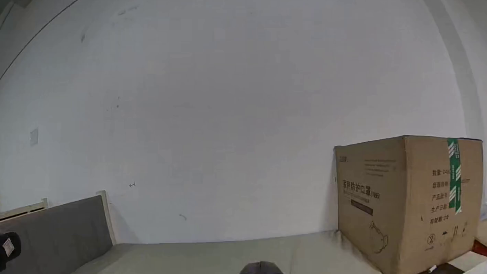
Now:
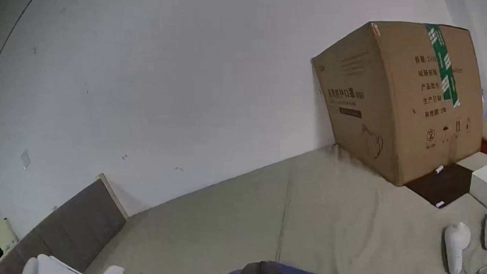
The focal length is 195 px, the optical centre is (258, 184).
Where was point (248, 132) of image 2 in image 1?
[260, 202]
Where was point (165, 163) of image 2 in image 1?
[171, 207]
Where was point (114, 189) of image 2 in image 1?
[111, 211]
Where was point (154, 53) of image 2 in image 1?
[194, 97]
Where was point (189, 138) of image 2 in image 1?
[202, 190]
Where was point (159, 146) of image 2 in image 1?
[170, 189]
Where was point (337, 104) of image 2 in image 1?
[350, 196]
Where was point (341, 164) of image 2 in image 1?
[343, 253]
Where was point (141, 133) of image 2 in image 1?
[156, 169]
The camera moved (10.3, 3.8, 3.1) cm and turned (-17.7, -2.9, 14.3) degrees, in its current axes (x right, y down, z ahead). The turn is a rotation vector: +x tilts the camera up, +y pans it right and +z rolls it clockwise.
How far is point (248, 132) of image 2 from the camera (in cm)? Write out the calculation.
In image 1: (260, 202)
Lens distortion: small
Without the rotation = (260, 202) rotated by (17.7, 2.9, -14.3) degrees = (267, 139)
Disparity in x = 267 - 248 = 19 px
Pixels from centre = 267 - 258 = 9 px
Depth = (focal length * move right - pixels from centre * move ahead) / disparity = (195 * 10.3 - 9 * 3.1) / 19 = (2008.5 - 27.9) / 19 = 1980.6 / 19 = 104.2 cm
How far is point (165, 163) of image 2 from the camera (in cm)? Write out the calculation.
In image 1: (171, 207)
Lens distortion: too large to triangulate
Depth by eye: about 110.3 cm
